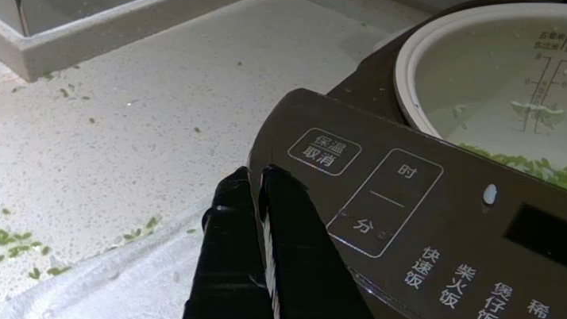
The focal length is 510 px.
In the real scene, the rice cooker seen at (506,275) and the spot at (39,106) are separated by 49.5 cm, point to point.
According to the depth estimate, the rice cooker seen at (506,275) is 15.6 cm from the camera.
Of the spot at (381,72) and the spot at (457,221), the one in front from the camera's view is the spot at (457,221).
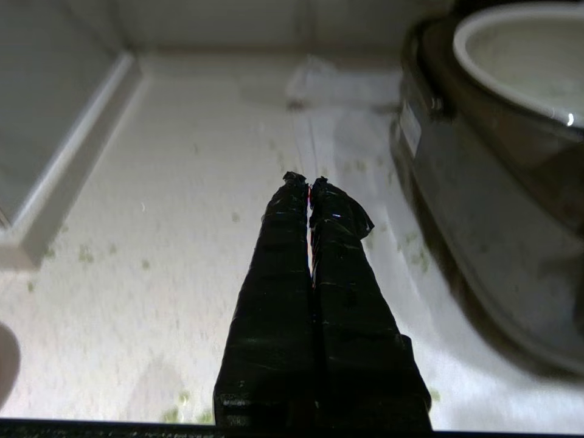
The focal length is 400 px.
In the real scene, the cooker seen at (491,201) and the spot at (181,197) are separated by 31.6 cm, point to point.
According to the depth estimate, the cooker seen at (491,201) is 29.2 cm from the camera.
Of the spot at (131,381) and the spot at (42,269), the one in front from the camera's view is the spot at (131,381).
